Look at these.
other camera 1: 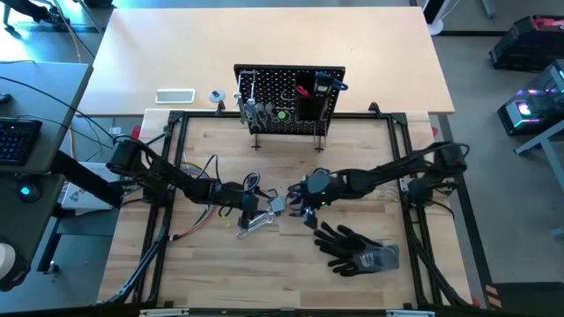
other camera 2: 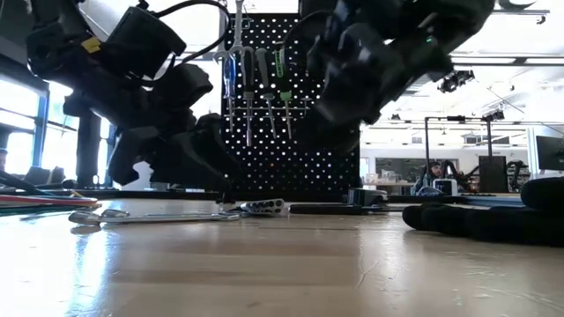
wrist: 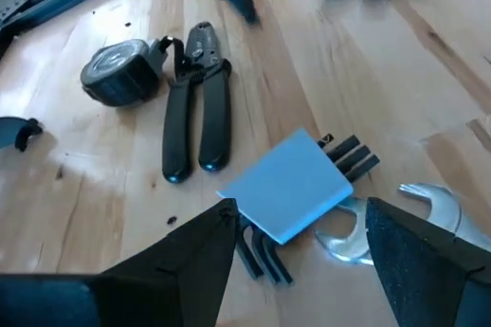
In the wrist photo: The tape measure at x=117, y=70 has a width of 6.3 centimeters.
